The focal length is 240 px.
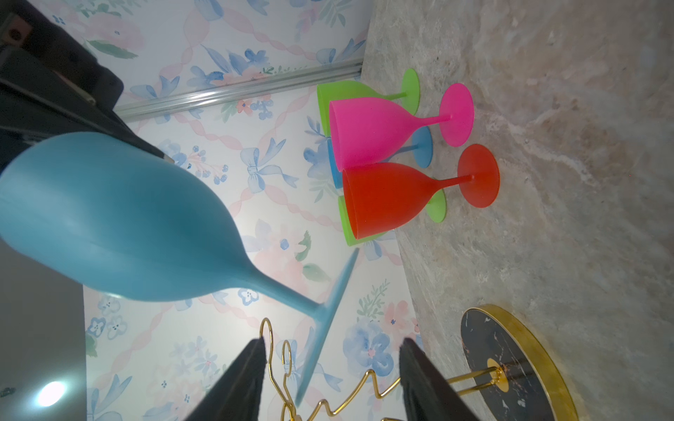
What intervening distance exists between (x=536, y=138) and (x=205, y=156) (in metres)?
0.812

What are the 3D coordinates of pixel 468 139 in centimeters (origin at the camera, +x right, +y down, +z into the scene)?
(17.5, -9.2, 30.2)

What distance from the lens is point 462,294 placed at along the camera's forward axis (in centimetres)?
38.6

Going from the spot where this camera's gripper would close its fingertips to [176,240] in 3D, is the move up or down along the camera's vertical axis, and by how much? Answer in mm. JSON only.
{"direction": "up", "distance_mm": 40}

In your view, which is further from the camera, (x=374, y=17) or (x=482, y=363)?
(x=374, y=17)

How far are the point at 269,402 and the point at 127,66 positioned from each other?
924 millimetres

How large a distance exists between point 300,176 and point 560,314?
2.120ft

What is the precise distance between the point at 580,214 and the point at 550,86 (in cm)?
10.0

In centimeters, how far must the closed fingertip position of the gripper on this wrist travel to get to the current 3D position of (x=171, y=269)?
8.4

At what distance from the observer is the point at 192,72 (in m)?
0.684

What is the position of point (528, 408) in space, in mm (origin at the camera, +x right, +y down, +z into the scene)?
(218, 198, 261)

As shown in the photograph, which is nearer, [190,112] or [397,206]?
[397,206]

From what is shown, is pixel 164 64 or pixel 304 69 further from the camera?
pixel 304 69

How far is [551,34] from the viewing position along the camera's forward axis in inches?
7.29

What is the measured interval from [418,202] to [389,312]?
49.5 centimetres

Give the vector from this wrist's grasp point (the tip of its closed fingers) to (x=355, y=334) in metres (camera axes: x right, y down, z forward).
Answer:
(0.069, 0.263, 0.578)

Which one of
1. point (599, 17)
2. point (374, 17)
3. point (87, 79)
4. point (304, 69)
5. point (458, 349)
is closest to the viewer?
point (599, 17)

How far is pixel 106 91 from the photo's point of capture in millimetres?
184

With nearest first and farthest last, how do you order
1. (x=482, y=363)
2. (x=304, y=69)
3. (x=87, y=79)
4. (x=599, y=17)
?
(x=599, y=17) < (x=87, y=79) < (x=482, y=363) < (x=304, y=69)

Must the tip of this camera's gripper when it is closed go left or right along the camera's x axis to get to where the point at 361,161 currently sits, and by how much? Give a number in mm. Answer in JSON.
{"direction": "right", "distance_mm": 37}

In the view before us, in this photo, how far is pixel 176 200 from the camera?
12.0 centimetres

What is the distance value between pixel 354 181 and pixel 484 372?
0.296 metres

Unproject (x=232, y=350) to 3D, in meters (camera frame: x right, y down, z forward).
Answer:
(-0.283, 0.356, 0.673)

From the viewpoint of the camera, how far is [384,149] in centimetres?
28.8

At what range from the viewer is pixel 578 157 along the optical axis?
0.598ft

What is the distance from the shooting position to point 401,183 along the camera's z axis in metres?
0.261

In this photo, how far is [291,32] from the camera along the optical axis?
24.98 inches
